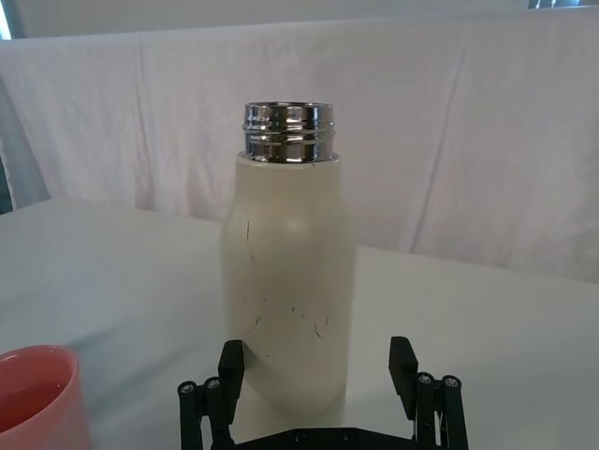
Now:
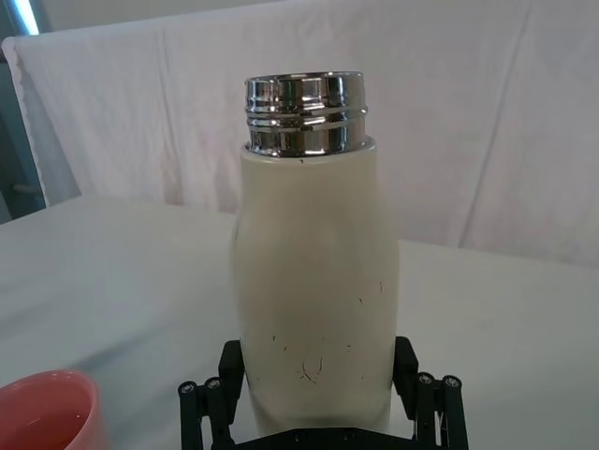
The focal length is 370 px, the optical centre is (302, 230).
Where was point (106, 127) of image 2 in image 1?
[79, 133]
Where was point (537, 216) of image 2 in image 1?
[476, 225]
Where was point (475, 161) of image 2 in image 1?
[423, 176]
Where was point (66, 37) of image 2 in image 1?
[43, 44]
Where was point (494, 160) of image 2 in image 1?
[439, 175]
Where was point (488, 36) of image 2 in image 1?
[432, 67]
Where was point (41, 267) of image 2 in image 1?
[12, 266]
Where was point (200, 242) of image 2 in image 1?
[171, 245]
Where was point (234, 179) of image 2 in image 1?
[205, 187]
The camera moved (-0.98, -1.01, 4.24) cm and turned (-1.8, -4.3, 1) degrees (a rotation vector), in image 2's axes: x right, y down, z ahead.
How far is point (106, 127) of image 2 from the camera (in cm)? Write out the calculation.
Match in image 1: (79, 133)
Lens distortion: small
Corrected for the turn = (79, 133) rotated by (1.8, 4.3, -1) degrees = (112, 128)
Parallax in x = 112 - 106 = 6 px, too small to triangulate
Depth by eye ≈ 73.5 cm
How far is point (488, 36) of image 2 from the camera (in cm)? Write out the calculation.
Match in image 1: (432, 67)
Lens distortion: small
Corrected for the turn = (432, 67) rotated by (1.8, 4.3, -1) degrees = (463, 45)
Parallax in x = 463 - 488 = -25 px
Pixels from centre = 463 - 302 = 161 px
Depth = (focal length × move right - pixels from centre × move ahead) / parallax = (370 × (-0.98) - 161 × 4.24) / (-25) = (-362.6 - 682.64) / (-25) = -1045.24 / (-25) = 41.8 cm
